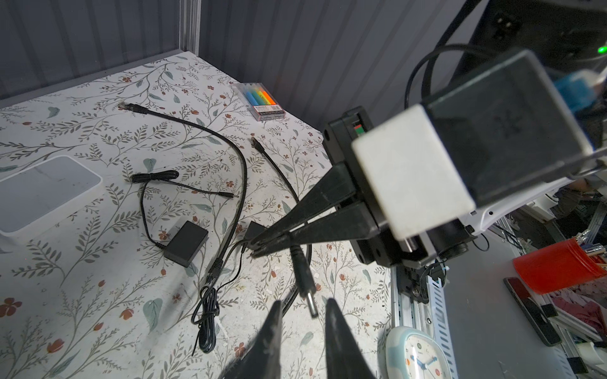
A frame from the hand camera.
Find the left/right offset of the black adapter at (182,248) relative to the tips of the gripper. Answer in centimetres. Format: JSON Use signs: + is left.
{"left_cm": 16.2}

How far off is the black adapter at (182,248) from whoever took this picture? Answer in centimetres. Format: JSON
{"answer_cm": 28.8}

